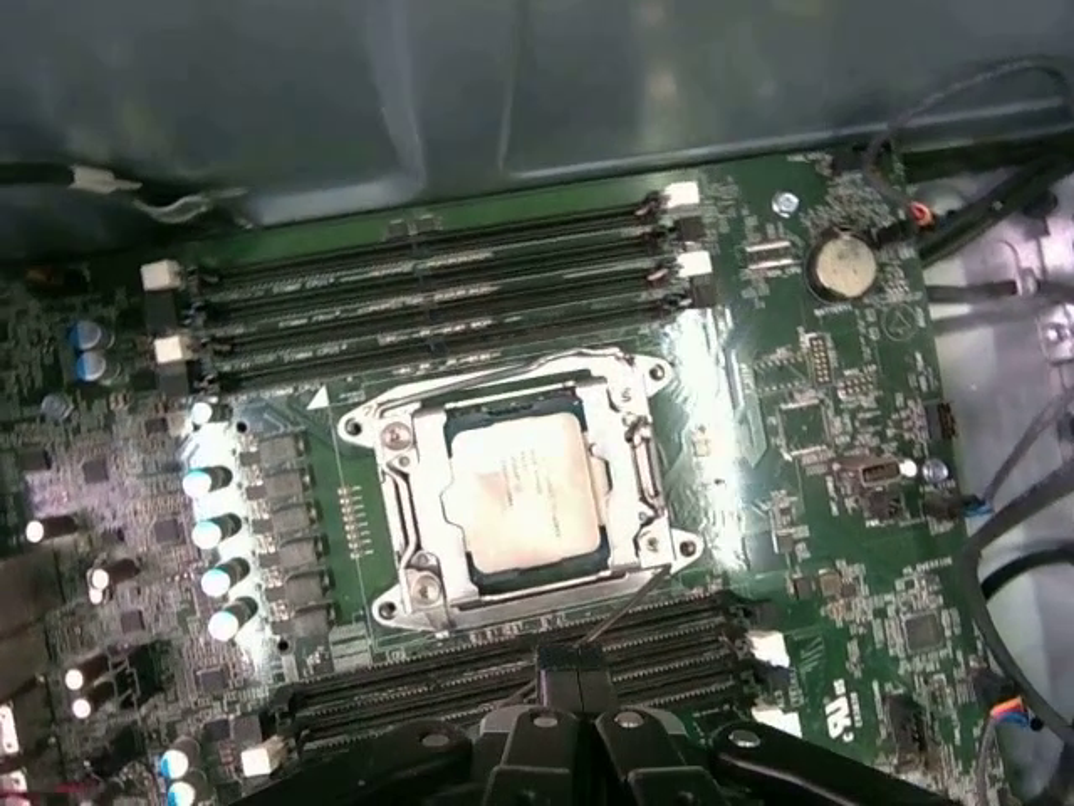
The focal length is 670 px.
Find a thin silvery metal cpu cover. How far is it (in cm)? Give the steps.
Pixel: (405, 487)
Opposite edges: (387, 516), (657, 462)
Size in pixels = sqrt((657 - 387)^2 + (516 - 462)^2) = 275 px
Physical size: about 8.3 cm
Distance = focal length * physical size / size in pixels = 670 * 8.3 / 275 = 20.2 cm
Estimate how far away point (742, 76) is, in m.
0.16
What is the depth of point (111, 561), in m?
0.19
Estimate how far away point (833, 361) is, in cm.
21.6
